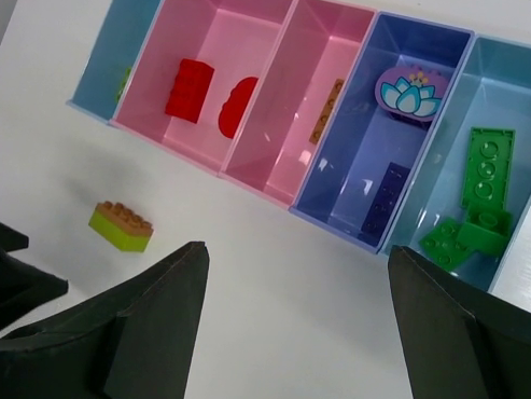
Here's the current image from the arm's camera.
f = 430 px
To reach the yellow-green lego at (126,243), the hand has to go left.
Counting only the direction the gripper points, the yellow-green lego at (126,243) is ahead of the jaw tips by 174 mm.
